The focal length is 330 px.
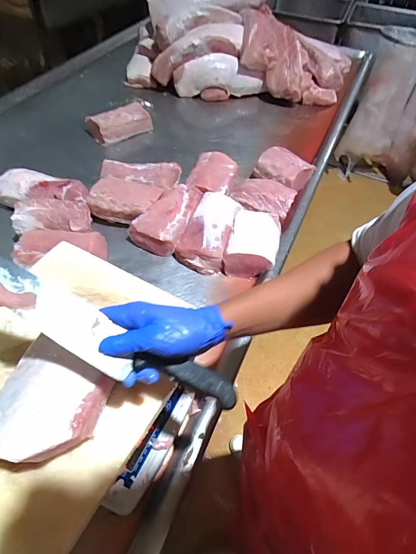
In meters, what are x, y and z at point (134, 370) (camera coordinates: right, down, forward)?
(-0.080, 0.104, 0.355)

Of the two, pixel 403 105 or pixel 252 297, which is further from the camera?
pixel 403 105

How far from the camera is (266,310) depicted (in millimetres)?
387

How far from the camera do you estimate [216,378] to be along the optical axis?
14.85 inches

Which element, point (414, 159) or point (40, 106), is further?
point (414, 159)

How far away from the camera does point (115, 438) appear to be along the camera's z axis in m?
0.387

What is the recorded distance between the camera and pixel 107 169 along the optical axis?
91.3cm

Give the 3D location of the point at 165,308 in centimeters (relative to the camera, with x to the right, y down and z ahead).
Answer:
(-4.7, 3.6, 36.6)

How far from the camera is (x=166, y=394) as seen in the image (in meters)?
0.421

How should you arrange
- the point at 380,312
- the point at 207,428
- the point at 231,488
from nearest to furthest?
the point at 380,312 < the point at 207,428 < the point at 231,488

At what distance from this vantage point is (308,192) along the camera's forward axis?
95.4 cm

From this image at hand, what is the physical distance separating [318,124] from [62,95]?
3.489 feet

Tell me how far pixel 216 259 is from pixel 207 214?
12.5 cm

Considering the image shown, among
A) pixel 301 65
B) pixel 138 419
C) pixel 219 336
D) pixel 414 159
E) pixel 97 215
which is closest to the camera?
pixel 219 336

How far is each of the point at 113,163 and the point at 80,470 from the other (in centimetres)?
78.2

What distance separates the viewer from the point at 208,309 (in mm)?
373

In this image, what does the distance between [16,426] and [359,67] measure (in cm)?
193.8

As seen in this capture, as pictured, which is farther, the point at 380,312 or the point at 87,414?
the point at 87,414

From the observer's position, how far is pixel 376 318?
0.224 metres

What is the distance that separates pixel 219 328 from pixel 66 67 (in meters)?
1.595

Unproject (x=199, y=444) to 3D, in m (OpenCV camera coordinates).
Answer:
(-0.014, 0.274, 0.517)

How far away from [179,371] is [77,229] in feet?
1.801

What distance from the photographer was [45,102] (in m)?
1.345
